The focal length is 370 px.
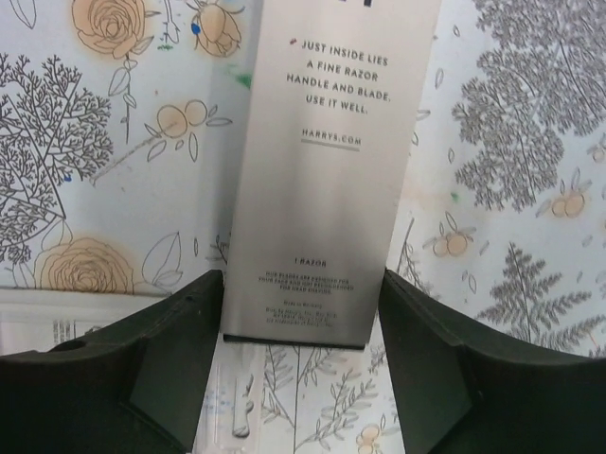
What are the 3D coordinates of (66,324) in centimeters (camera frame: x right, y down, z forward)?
(-10.1, 4.0, 15.8)

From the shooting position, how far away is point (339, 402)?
18.3cm

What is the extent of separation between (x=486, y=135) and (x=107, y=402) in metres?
0.167

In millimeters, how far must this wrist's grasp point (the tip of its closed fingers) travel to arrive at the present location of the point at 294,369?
54

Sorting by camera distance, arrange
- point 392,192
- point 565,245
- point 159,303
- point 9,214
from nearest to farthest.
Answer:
1. point 159,303
2. point 392,192
3. point 9,214
4. point 565,245

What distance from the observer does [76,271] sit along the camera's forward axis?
156mm

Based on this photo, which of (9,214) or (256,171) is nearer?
(256,171)

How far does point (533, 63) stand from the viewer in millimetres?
158

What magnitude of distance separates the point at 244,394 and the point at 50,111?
14.6cm

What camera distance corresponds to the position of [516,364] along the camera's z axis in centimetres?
5.3

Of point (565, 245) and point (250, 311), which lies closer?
point (250, 311)

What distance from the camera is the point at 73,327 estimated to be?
0.519ft

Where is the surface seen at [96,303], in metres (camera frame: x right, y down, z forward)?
(-0.088, 0.031, 0.157)

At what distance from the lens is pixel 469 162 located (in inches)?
6.46

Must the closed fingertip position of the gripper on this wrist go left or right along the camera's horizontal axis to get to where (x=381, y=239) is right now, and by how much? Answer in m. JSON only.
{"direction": "right", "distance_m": 0.029}

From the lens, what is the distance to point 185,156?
0.151 metres

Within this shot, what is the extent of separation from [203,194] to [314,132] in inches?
2.34

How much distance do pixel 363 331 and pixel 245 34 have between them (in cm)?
12.2

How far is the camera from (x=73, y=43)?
0.138m

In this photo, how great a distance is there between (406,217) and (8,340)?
0.179m

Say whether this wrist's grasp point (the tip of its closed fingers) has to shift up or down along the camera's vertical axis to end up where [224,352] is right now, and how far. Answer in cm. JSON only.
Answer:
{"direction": "down", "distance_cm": 3.6}

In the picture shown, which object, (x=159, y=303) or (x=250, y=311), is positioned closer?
(x=159, y=303)

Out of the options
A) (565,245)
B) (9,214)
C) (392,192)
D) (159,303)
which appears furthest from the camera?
(565,245)

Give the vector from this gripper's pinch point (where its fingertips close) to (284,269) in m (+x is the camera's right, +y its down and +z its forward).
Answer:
(-0.005, -0.006, -0.021)

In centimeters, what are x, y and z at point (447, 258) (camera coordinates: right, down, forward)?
(6.7, 1.3, 17.3)

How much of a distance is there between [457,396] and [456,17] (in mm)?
147

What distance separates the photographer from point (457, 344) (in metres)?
0.076
